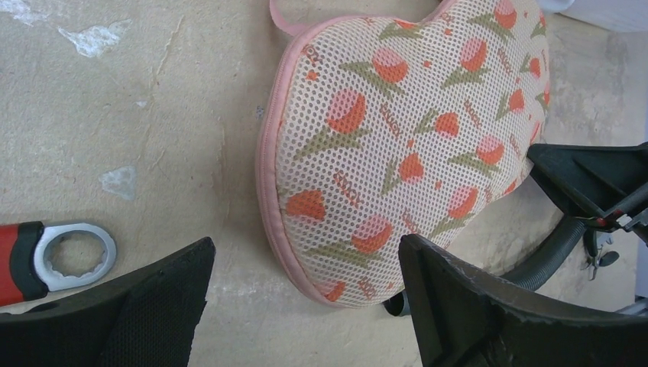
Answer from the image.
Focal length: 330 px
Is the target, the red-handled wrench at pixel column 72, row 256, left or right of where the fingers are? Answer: left
